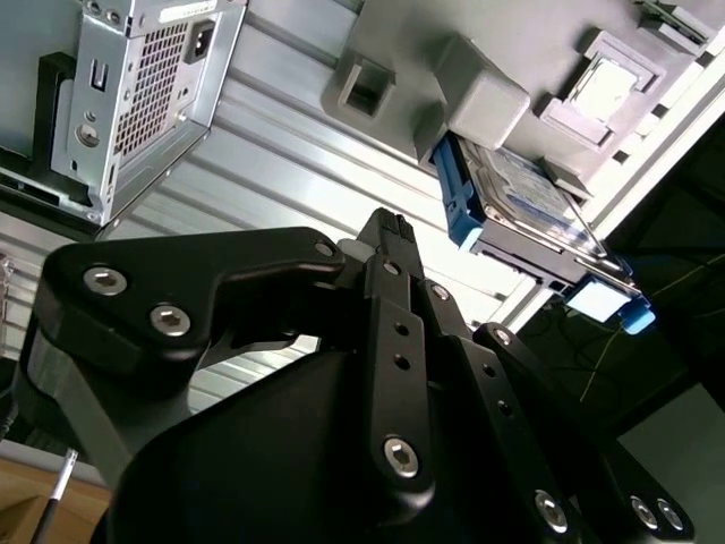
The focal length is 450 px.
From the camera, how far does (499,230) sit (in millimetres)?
218

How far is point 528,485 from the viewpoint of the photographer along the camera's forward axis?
69 mm

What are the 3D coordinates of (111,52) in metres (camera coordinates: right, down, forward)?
(-0.092, -0.080, 0.164)

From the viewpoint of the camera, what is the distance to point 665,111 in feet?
1.088

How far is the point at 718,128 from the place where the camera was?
43.39 inches

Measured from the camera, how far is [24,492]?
35.62 inches

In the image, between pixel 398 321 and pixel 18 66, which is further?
pixel 18 66

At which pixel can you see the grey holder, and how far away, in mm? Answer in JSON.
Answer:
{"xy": [476, 85], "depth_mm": 191}

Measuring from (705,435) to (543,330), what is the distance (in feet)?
2.152

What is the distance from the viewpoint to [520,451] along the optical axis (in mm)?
76

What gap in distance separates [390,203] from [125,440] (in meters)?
0.336

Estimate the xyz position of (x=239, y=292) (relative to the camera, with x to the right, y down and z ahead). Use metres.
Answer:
(-0.026, 0.005, 0.094)

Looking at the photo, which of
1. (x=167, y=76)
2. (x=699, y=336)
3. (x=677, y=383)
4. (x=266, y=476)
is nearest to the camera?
(x=266, y=476)

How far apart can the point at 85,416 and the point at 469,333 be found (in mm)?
86

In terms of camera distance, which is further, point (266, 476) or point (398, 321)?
point (398, 321)

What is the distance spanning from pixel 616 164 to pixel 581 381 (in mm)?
1502

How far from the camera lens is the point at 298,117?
0.346m

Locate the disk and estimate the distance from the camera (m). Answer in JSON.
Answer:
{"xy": [523, 198], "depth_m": 0.259}

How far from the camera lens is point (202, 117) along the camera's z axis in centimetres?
33.8
